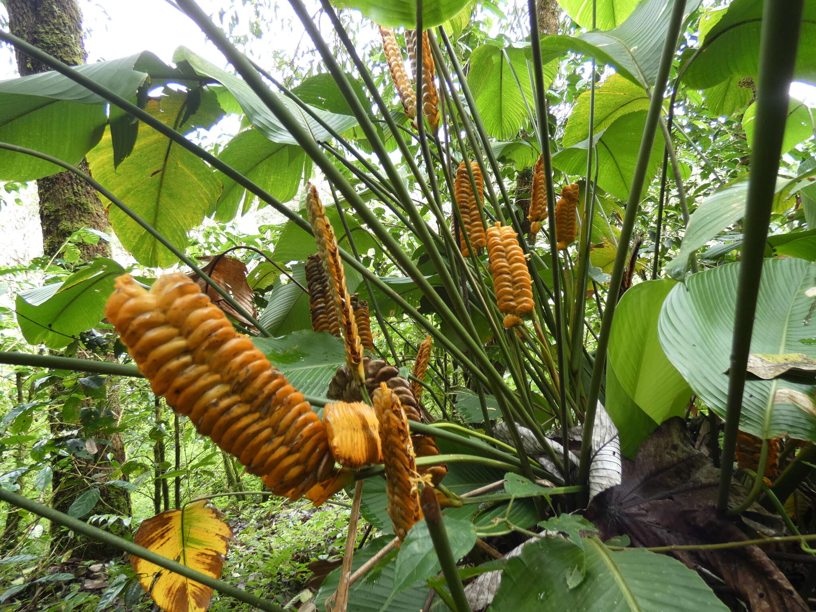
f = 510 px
- Depth of the orange flower spike located at x=566, y=216 from the viewer?
(A) 329 mm
(B) 1292 mm
(C) 652 mm
- B
- Which one is more distant from the lens: the green leaf located at x=261, y=108 or the spot at x=192, y=395?
(A) the spot at x=192, y=395
(B) the green leaf located at x=261, y=108
- B
- Given the spot at x=462, y=199 and the spot at x=786, y=47, return the one closer to the camera.
(A) the spot at x=786, y=47
(B) the spot at x=462, y=199
- A
- Has the spot at x=175, y=389 got more than 1000 mm of space between it and the camera?
(A) Yes
(B) No
- B
- The orange flower spike located at x=566, y=216 and the green leaf located at x=261, y=108: distance?
(A) 1607 mm
(B) 771 mm
(C) 3347 mm
- B
- What is the direct line distance between the spot at x=786, y=47 and the spot at x=462, y=199?
(A) 1651 mm
(B) 1139 mm
(C) 785 mm
- C
